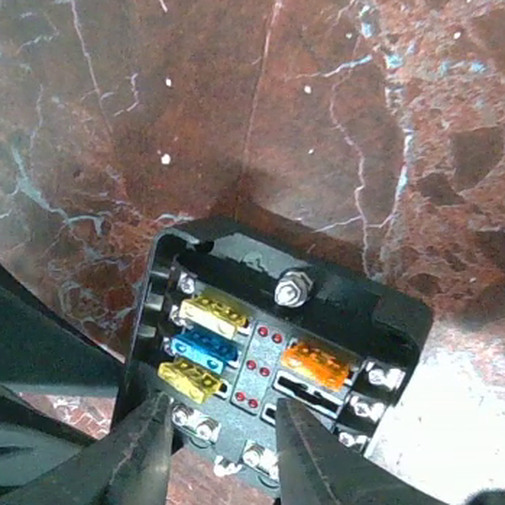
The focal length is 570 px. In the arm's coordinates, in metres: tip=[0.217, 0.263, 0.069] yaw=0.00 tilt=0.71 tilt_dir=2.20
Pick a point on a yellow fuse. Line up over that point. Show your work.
Yellow fuse: pixel (188, 378)
Spot straight below the gripper: (255, 368)
Error right in the image ≈ -0.021 m
Error up in the image ≈ -0.006 m
Image right, in the arm's axes = (cos(yaw), sin(yaw)) = (cos(0.00), sin(0.00)) = (1.000, 0.000)
Image up, in the arm's axes = (-sin(yaw), cos(yaw)) = (0.000, 1.000)
Move = error right × image right + error up × image up = -0.021 × (1.000, 0.000) + (-0.006) × (0.000, 1.000) = (-0.021, -0.006) m
New position = tip + move = (0.217, 0.263) + (-0.021, -0.006) = (0.196, 0.257) m
Distance to move = √((-0.021)² + (-0.006)²) = 0.022 m
Lined up to begin with (within 0.02 m)? 0.022 ≥ 0.02, so no
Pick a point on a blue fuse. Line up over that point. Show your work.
Blue fuse: pixel (198, 345)
Spot straight below the gripper: (255, 368)
Error right in the image ≈ -0.018 m
Error up in the image ≈ 0.006 m
Image right, in the arm's axes = (cos(yaw), sin(yaw)) = (cos(0.00), sin(0.00)) = (1.000, 0.000)
Image up, in the arm's axes = (-sin(yaw), cos(yaw)) = (0.000, 1.000)
Move = error right × image right + error up × image up = -0.018 × (1.000, 0.000) + 0.006 × (0.000, 1.000) = (-0.018, 0.006) m
New position = tip + move = (0.217, 0.263) + (-0.018, 0.006) = (0.199, 0.269) m
Distance to move = √((-0.018)² + 0.006²) = 0.019 m
Lined up to begin with (within 0.02 m)? 0.019 < 0.02, so yes
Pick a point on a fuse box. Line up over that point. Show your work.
Fuse box: pixel (249, 323)
Spot straight below the gripper: (255, 368)
Error right in the image ≈ -0.002 m
Error up in the image ≈ 0.014 m
Image right, in the arm's axes = (cos(yaw), sin(yaw)) = (cos(0.00), sin(0.00)) = (1.000, 0.000)
Image up, in the arm's axes = (-sin(yaw), cos(yaw)) = (0.000, 1.000)
Move = error right × image right + error up × image up = -0.002 × (1.000, 0.000) + 0.014 × (0.000, 1.000) = (-0.002, 0.014) m
New position = tip + move = (0.217, 0.263) + (-0.002, 0.014) = (0.215, 0.277) m
Distance to move = √((-0.002)² + 0.014²) = 0.014 m
Lined up to begin with (within 0.02 m)? 0.014 < 0.02, so yes
